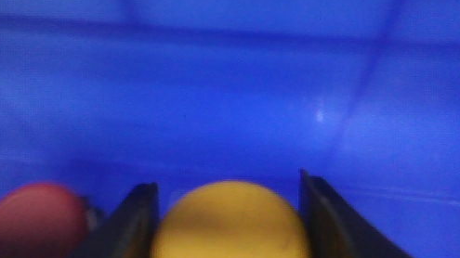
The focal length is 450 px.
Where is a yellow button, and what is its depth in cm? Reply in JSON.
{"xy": [231, 251], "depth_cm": 9.1}
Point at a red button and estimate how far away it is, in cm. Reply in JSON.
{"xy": [31, 236], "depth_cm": 15.3}
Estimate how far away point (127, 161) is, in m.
0.232
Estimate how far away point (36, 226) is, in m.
0.155
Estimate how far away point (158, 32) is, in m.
0.139
